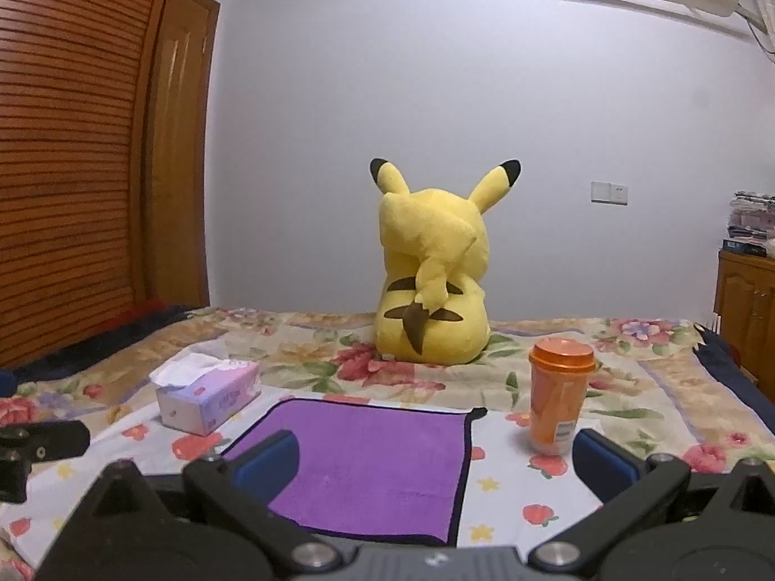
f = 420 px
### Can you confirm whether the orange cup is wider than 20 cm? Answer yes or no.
no

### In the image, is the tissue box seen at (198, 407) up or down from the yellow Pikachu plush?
down

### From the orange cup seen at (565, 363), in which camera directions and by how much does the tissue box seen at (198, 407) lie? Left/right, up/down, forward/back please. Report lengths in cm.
left by 45.7; down by 6.1; forward by 1.4

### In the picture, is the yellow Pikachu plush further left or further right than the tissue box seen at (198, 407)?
right

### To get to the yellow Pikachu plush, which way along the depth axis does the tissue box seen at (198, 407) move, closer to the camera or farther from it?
farther

